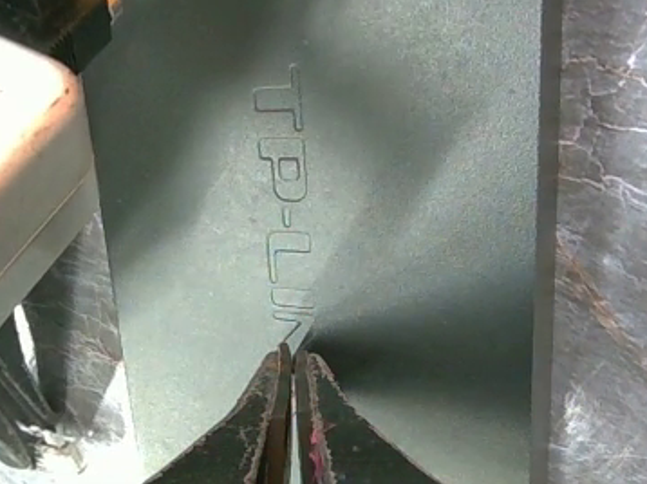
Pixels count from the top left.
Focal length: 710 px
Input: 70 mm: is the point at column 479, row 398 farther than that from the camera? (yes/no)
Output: yes
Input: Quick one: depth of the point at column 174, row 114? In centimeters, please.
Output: approx. 14.7 cm
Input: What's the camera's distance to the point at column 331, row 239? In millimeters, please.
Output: approx. 141 mm
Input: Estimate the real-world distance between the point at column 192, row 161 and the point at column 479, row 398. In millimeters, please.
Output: approx. 76 mm
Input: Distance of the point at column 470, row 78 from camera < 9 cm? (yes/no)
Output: no
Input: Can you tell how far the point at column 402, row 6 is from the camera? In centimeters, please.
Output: approx. 12.6 cm
